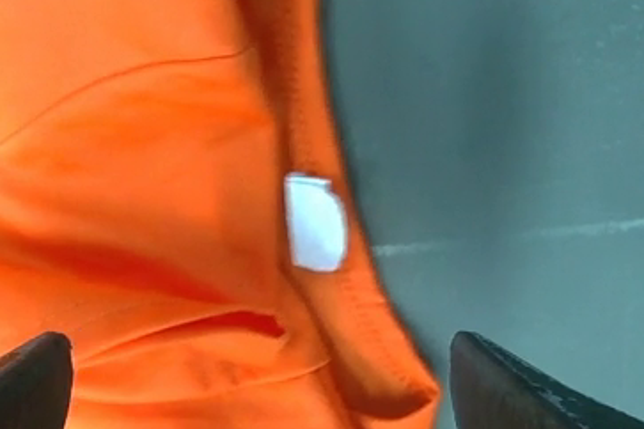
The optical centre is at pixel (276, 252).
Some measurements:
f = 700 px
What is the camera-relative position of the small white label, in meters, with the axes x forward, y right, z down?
(0.200, 0.011, -0.011)
